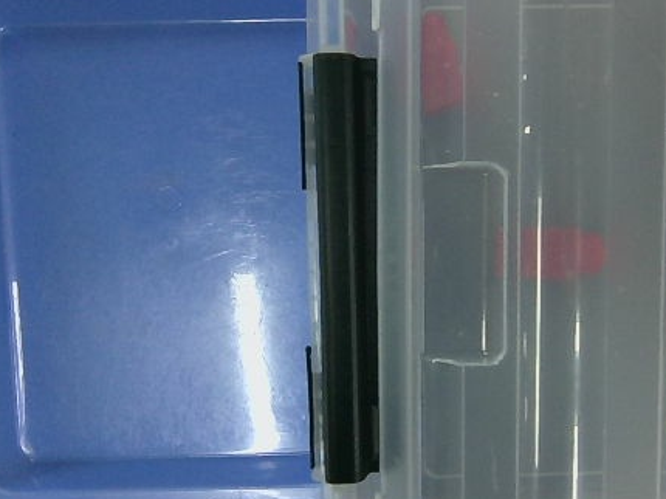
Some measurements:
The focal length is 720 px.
the black latch at <341, 262> z distance from camera - 297 millimetres
estimated width of the black latch at <341, 262> - 24 millimetres
the black latch at <341, 262> measured length - 179 millimetres
